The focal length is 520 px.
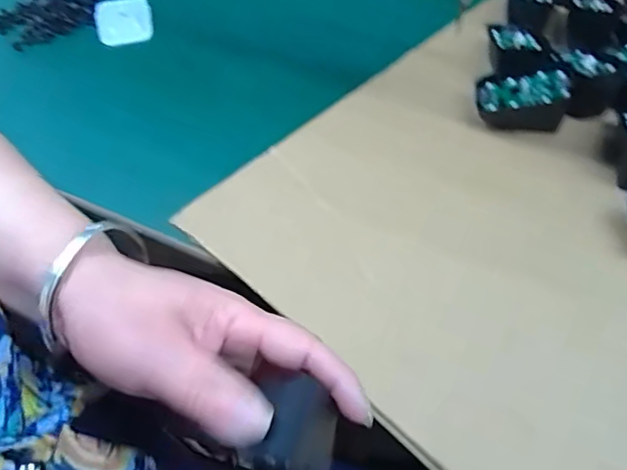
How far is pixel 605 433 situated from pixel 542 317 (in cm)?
7.0

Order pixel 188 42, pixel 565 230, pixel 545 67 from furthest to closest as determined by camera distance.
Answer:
1. pixel 188 42
2. pixel 545 67
3. pixel 565 230

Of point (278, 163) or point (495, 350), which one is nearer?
point (495, 350)

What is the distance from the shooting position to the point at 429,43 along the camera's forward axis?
458 millimetres

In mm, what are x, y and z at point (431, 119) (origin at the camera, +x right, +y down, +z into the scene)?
(92, -90, 399)

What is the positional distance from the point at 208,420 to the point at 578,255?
24.4 cm

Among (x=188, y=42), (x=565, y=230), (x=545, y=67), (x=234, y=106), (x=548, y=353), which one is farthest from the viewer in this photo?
(x=188, y=42)

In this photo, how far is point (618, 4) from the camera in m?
0.442

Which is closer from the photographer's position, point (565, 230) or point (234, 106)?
point (565, 230)

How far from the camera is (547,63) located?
37.5 centimetres

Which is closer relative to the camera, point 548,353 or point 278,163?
point 548,353

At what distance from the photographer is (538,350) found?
281mm

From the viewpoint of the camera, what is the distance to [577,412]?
26.1 cm

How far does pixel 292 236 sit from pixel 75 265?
5.45 inches

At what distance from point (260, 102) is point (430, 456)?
0.297 metres

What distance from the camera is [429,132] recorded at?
0.390 meters

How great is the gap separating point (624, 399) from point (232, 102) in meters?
0.349

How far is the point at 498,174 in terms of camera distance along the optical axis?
35.9cm

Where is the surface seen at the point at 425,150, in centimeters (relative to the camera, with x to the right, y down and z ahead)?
(8.3, -6.3, 37.7)

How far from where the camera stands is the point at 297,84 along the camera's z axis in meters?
0.443

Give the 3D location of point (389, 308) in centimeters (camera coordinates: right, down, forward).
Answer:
(4.5, 4.3, 30.4)

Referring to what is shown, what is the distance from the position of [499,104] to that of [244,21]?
258 mm

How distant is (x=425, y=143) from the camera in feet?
1.255
